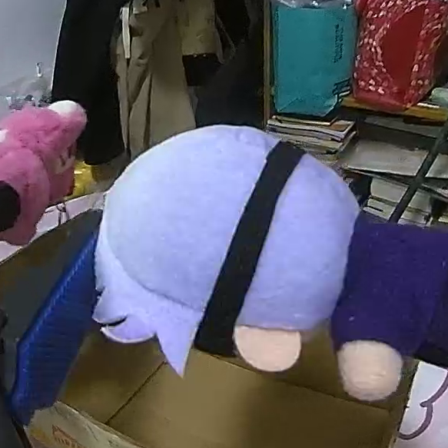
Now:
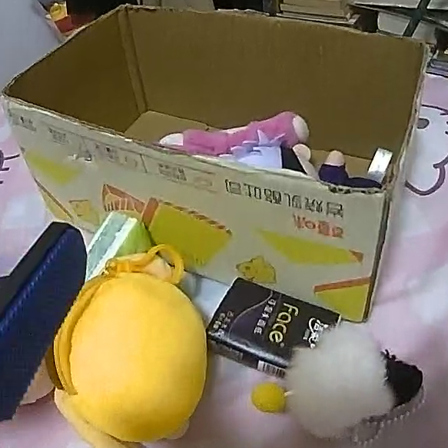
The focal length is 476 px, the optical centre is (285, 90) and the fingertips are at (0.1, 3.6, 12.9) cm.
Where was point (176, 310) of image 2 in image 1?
out of view
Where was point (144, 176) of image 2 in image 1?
[94, 441]
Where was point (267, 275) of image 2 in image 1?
out of view
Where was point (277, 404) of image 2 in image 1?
out of view
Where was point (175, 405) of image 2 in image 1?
out of view
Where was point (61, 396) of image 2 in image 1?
out of view
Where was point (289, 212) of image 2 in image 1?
out of view
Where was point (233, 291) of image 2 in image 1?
out of view
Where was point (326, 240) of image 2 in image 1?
out of view
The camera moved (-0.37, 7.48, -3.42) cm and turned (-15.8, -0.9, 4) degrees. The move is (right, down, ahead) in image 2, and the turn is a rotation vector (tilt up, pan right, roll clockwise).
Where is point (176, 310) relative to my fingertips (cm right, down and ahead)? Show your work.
Same point in image 1: out of view, so can't triangulate
Estimated depth ≈ 21.6 cm
Right of the camera ≈ -5.5 cm
Down from the camera ≈ 11.0 cm
From the fingertips = (right, down, depth) - fingertips = (-5.5, 11.0, 21.6) - (0.1, 3.6, 12.9) = (-5.6, 7.4, 8.7) cm
Is that point where the fingertips would close? no
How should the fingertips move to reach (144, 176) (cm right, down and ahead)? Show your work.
Same point in image 1: (94, 441)
Lens distortion: too large to triangulate
Estimated depth ≈ 24.0 cm
Right of the camera ≈ -7.4 cm
Down from the camera ≈ 4.5 cm
From the fingertips = (right, down, depth) - fingertips = (-7.4, 4.5, 24.0) - (0.1, 3.6, 12.9) = (-7.5, 0.9, 11.1) cm
Is that point where the fingertips would close? no
